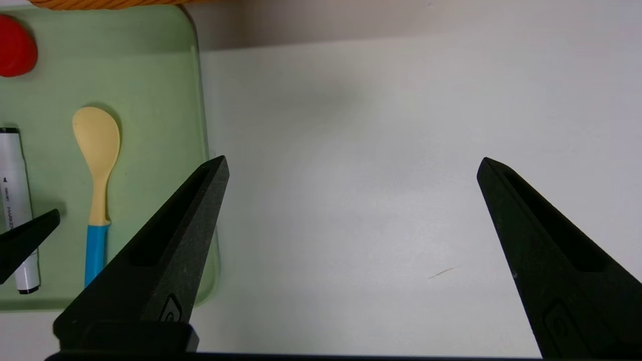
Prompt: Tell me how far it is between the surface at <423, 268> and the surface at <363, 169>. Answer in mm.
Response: 105 millimeters.

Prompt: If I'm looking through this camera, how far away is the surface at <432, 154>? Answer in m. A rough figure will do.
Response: 0.28 meters.

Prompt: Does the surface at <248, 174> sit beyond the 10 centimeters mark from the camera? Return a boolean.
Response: True

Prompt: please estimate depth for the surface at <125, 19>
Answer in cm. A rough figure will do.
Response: 27 centimeters.

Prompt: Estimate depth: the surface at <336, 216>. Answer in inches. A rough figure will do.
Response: 11 inches.

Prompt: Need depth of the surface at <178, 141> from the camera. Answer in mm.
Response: 286 millimeters.

